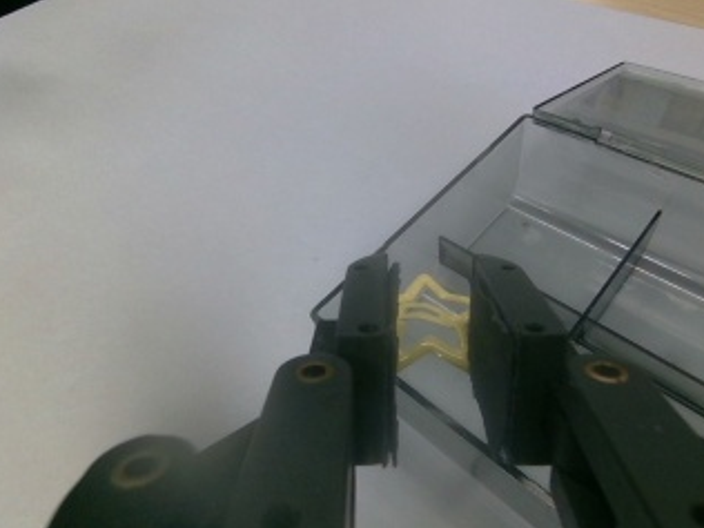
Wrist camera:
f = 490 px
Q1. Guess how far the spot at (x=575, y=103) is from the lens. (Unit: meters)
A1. The range from the camera to the spot at (x=575, y=103) is 0.245 meters.

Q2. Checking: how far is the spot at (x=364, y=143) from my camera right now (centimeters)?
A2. Seen from the camera, the spot at (x=364, y=143) lies at a depth of 26.6 centimeters.

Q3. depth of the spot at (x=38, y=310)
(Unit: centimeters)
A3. Looking through the camera, the spot at (x=38, y=310) is about 23.1 centimeters away.

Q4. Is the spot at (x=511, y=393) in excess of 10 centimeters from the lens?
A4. nope

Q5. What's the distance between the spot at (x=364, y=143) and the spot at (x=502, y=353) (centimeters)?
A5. The distance from the spot at (x=364, y=143) to the spot at (x=502, y=353) is 20.8 centimeters.

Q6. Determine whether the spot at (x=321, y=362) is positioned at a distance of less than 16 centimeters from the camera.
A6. yep

